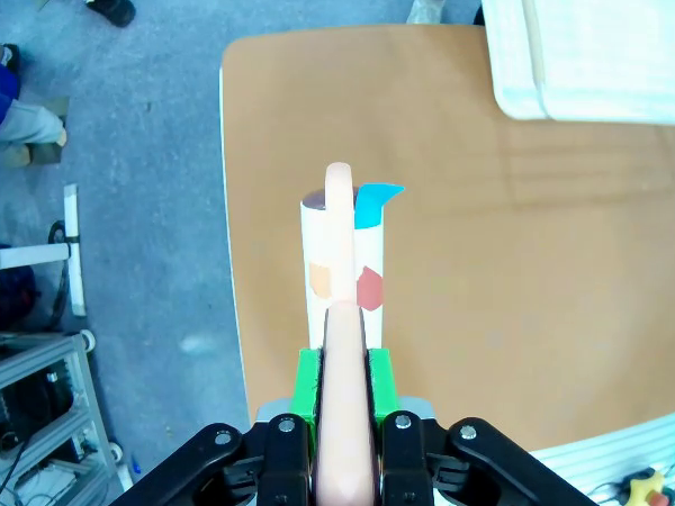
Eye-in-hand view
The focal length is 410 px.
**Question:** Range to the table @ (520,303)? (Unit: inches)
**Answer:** Somewhere near 19.0 in.

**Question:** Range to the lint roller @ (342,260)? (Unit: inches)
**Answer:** Somewhere near 6.1 in.

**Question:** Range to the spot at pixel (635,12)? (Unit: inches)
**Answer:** Somewhere near 15.0 in.

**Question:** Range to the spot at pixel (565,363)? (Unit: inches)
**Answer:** Somewhere near 19.0 in.

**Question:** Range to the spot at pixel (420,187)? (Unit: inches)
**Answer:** Somewhere near 19.0 in.

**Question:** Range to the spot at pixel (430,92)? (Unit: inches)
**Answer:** Somewhere near 18.7 in.

